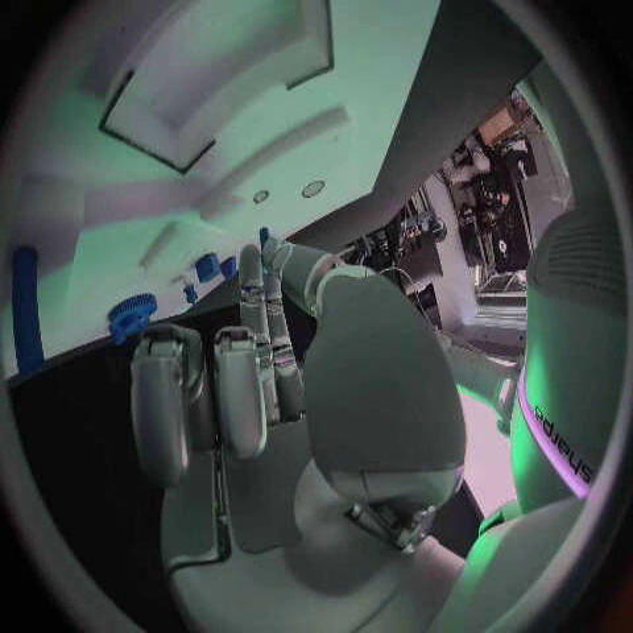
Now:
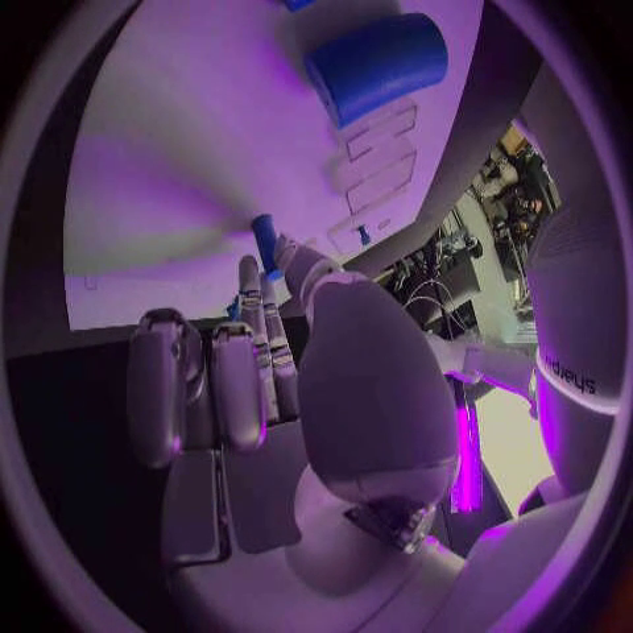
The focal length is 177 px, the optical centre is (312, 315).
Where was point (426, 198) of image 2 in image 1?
[391, 157]
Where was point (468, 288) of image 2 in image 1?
[430, 271]
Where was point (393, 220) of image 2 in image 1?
[335, 186]
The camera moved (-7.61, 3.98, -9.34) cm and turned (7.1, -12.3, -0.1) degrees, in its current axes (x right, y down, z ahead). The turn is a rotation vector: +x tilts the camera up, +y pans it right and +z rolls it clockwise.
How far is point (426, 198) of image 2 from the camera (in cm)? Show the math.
Same point in image 1: (391, 157)
Lens distortion: too large to triangulate
Depth ≈ 24.3 cm
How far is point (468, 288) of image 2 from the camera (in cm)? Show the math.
Same point in image 1: (430, 271)
Lens distortion: too large to triangulate
Depth ≈ 117.6 cm
